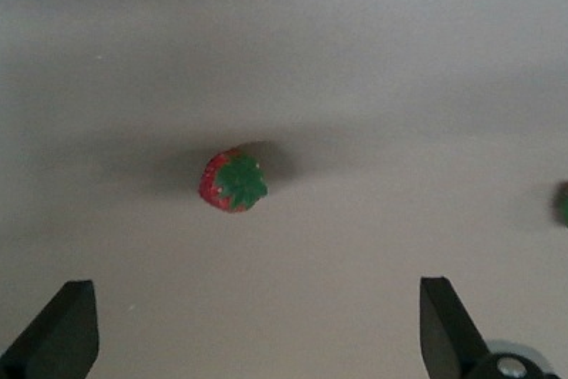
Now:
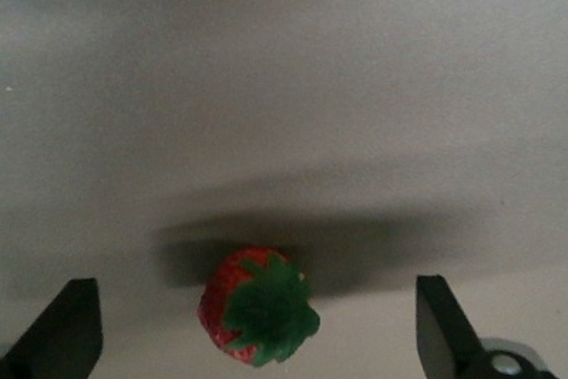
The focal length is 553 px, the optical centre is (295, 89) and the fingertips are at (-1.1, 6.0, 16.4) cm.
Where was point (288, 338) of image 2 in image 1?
[248, 195]
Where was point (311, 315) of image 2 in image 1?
[261, 184]
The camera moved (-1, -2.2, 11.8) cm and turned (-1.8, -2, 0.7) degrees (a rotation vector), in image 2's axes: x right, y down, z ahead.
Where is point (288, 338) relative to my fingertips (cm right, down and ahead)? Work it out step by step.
In image 1: (248, 195)
Lens distortion: small
Without the rotation = (248, 195) rotated by (1.8, 2, -0.7) degrees = (269, 177)
Disparity in y = 177 - 338 = -161 px
Pixels from centre = 177 - 89 = 88 px
Depth = (focal length * move down - pixels from centre * move ahead) / disparity = (553 * (-2.2) - 88 * 11.8) / (-161) = (-1216.6 - 1038.4) / (-161) = -2255 / (-161) = 14.0 cm
Right of the camera = (x - centre x) * depth / focal length = (288 - 295) * 14.0 / 553 = -0.2 cm
Down from the camera = (y - centre y) * depth / focal length = (338 - 89) * 14.0 / 553 = 6.3 cm
From the fingertips = (right, down, depth) - fingertips = (-0.2, 6.3, 14.0) - (-1.1, 6.0, 16.4) = (0.9, 0.3, -2.4) cm
Between the fingers? yes
